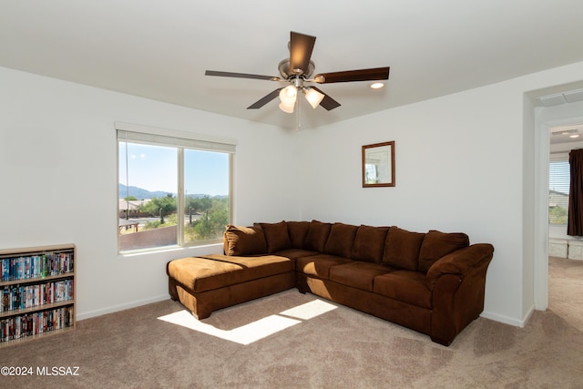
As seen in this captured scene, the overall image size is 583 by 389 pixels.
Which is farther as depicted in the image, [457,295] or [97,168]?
[97,168]

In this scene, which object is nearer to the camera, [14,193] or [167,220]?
[14,193]

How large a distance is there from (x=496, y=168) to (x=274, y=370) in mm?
2929

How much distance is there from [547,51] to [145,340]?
4251 mm

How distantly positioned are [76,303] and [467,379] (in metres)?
3.56

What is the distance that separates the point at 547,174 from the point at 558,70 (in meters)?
1.16

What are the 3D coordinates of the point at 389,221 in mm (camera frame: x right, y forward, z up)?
(1360, 3945, -380)

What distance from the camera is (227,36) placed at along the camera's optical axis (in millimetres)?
2127

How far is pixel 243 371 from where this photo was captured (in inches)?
84.0

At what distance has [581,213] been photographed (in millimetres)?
5855

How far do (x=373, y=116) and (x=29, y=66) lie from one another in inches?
153

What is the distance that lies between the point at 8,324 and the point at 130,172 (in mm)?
1786

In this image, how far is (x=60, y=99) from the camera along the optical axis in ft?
9.60

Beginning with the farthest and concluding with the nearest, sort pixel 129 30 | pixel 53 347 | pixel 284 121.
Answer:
1. pixel 284 121
2. pixel 53 347
3. pixel 129 30

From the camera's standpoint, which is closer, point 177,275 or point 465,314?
point 465,314

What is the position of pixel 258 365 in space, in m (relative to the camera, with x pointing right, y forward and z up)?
(-0.26, 2.20, -1.33)

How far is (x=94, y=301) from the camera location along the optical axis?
10.2 feet

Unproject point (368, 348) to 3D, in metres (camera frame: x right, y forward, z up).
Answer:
(0.66, 2.44, -1.32)

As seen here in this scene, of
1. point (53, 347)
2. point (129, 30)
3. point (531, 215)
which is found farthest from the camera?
point (531, 215)

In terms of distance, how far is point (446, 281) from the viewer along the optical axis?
2416 mm

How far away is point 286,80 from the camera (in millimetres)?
2254

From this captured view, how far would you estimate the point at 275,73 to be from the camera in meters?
2.73

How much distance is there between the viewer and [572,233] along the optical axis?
6.00m
